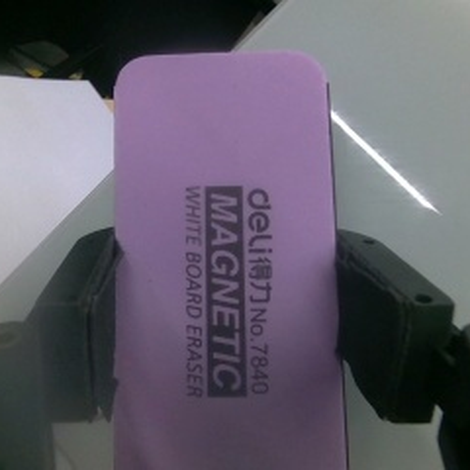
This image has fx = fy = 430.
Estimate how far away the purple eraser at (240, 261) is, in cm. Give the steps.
Real size ≈ 4.1 cm
Opposite edges: (122, 261), (333, 261)
Apparent size = 333 - 122 = 211 px
Distance from the camera = focal length · real size / apparent size = 430 · 4.1 / 211 = 8.4 cm
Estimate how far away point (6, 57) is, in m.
1.456
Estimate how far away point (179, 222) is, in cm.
8.4
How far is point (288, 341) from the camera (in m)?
0.080
